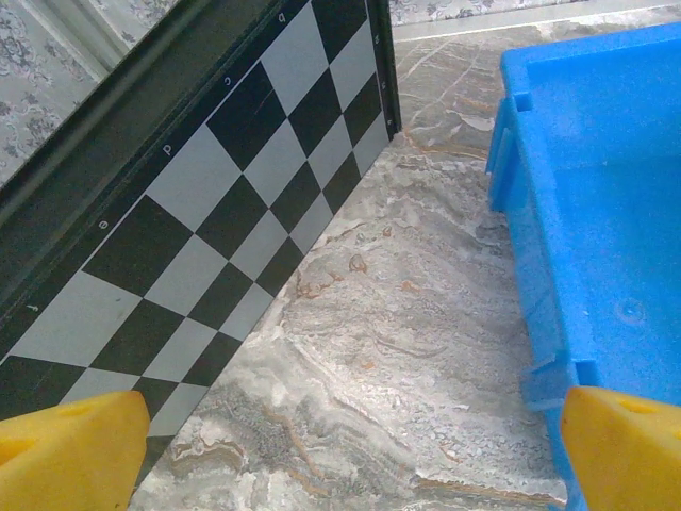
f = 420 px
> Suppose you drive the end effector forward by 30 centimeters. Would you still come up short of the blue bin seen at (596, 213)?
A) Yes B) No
B) No
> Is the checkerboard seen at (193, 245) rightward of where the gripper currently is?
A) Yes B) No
B) No
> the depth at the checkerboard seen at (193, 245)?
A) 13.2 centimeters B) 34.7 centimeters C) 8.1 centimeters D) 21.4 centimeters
D) 21.4 centimeters
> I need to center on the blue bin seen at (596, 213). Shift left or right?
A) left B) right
B) right
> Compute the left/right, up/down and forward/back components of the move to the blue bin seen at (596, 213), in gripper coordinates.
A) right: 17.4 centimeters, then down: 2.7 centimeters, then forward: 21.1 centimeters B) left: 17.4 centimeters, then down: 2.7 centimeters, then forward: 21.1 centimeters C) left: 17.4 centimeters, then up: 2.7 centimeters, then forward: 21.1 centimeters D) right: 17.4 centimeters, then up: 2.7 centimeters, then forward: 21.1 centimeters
A) right: 17.4 centimeters, then down: 2.7 centimeters, then forward: 21.1 centimeters
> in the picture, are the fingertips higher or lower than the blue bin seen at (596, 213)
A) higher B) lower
B) lower
